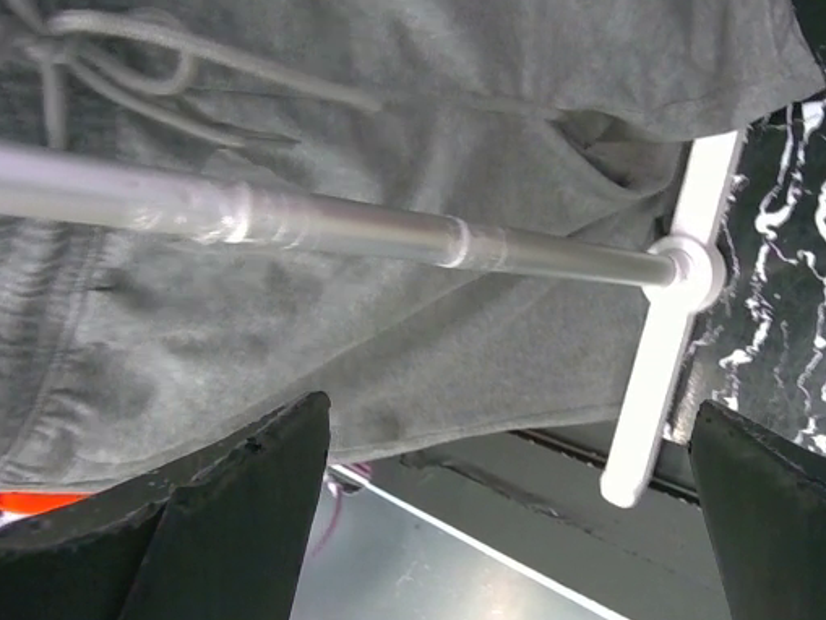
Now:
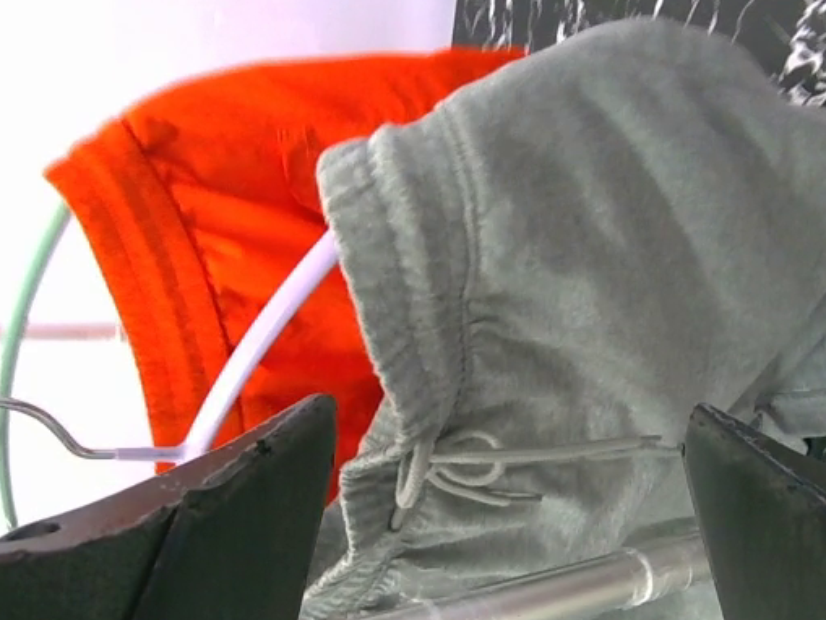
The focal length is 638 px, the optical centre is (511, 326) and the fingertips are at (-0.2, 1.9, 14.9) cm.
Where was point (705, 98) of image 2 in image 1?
out of view
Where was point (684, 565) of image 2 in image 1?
[498, 237]
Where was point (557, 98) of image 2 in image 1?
out of view
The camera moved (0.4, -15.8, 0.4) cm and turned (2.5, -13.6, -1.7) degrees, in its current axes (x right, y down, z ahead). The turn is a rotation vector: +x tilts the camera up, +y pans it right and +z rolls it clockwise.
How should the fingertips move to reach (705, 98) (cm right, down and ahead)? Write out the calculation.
Same point in image 1: out of view, so can't triangulate
Depth ≈ 26.6 cm
Right of the camera = (x - centre x) · depth / focal length = (705 - 511) · 26.6 / 638 = 8.1 cm
Down from the camera = (y - centre y) · depth / focal length = (98 - 326) · 26.6 / 638 = -9.5 cm
From the fingertips = (right, down, depth) - fingertips = (8.1, -9.5, 26.6) - (-0.2, 1.9, 14.9) = (8.3, -11.4, 11.7) cm
Between the fingers? no
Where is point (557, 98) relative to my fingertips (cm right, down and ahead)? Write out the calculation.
Same point in image 1: out of view, so can't triangulate
Depth ≈ 22.9 cm
Right of the camera = (x - centre x) · depth / focal length = (557 - 511) · 22.9 / 638 = 1.7 cm
Down from the camera = (y - centre y) · depth / focal length = (98 - 326) · 22.9 / 638 = -8.2 cm
From the fingertips = (right, down, depth) - fingertips = (1.7, -8.2, 22.9) - (-0.2, 1.9, 14.9) = (1.9, -10.1, 8.0) cm
Between the fingers? no
